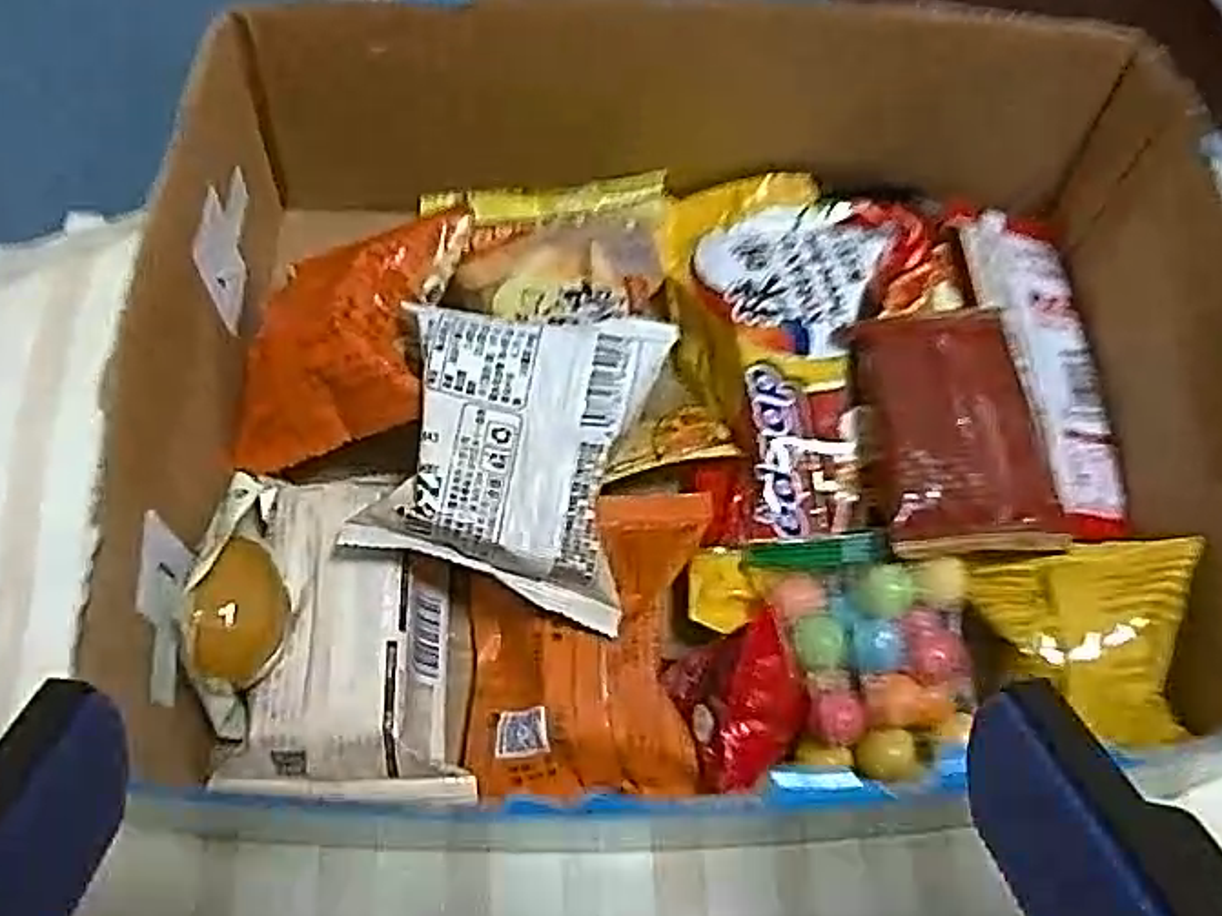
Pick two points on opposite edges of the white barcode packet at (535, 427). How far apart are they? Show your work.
Real size: about 7.6 cm
Edge pixels: (526, 577), (542, 325)
Size in pixels = sqrt((542 - 526)^2 + (577 - 325)^2) = 253 px
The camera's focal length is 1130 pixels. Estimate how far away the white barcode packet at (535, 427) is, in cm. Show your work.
Distance = focal length * real size / size in pixels = 1130 * 7.6 / 253 = 33.9 cm
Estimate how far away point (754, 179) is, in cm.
43.5
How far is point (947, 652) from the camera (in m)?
0.316
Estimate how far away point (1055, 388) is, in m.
0.394
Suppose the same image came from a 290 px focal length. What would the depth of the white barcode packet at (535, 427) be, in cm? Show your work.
Distance = focal length * real size / size in pixels = 290 * 7.6 / 253 = 8.7 cm
